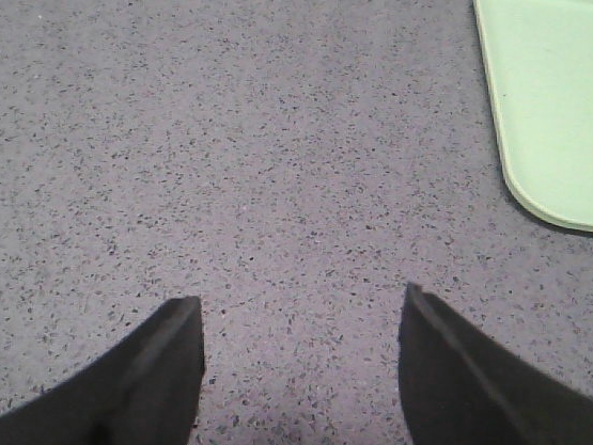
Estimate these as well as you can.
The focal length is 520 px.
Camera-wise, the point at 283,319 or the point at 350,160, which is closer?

point at 283,319

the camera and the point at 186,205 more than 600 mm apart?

No

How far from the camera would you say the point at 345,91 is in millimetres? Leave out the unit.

357

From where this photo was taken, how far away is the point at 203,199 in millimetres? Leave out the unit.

289

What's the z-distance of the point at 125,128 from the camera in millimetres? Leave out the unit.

313

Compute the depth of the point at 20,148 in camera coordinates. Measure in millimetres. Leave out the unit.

295

